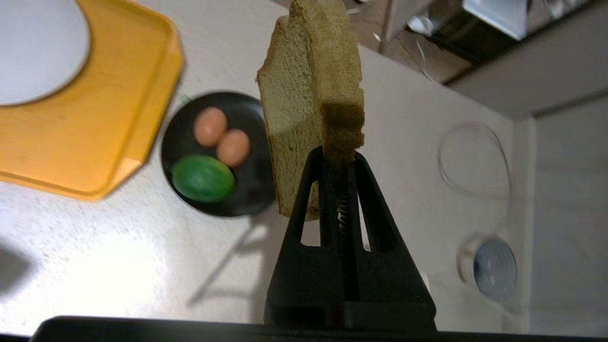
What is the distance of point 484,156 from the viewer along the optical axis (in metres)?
0.643

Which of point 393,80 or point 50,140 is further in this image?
point 393,80

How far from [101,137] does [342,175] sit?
0.431m

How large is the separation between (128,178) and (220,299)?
0.215m

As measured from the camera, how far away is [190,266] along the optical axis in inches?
17.00

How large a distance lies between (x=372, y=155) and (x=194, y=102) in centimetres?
31.6

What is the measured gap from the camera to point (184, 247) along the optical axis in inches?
17.09

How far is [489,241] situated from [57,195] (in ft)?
2.366

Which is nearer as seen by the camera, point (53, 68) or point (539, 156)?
point (53, 68)

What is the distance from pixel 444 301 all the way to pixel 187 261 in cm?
44.6

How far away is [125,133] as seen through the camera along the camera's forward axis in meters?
0.433

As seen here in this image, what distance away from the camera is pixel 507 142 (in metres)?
0.646

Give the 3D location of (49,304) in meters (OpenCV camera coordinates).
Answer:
(-0.318, 0.165, 0.377)

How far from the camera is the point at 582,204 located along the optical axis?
20.84 inches

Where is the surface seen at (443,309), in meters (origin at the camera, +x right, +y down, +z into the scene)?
(0.248, 0.245, 0.539)

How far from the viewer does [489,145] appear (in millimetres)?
653

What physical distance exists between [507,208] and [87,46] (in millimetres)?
803

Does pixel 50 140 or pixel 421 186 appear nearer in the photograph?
pixel 50 140

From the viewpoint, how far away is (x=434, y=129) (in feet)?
2.026

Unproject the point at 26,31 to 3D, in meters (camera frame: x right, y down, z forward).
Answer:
(-0.374, -0.190, 0.407)

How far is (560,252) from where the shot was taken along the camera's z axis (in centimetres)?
56.8
